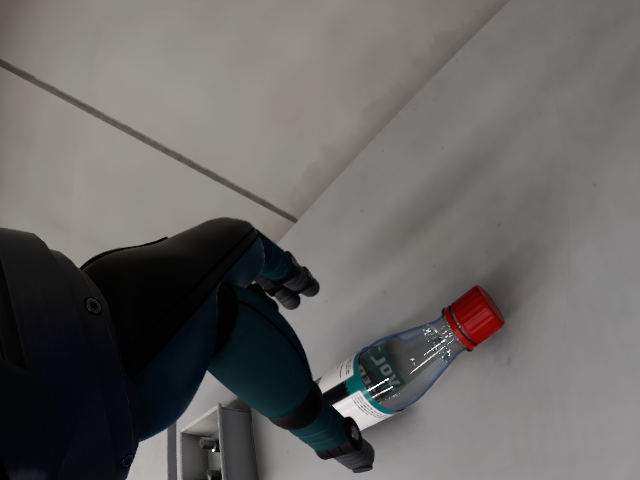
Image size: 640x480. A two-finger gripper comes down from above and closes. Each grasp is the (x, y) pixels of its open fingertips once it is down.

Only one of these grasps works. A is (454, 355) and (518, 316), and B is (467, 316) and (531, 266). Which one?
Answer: A

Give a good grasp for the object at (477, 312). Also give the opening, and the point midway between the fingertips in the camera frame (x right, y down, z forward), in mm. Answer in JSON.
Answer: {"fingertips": [[446, 347], [512, 299]], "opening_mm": 59, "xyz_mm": [110, 59, 196]}

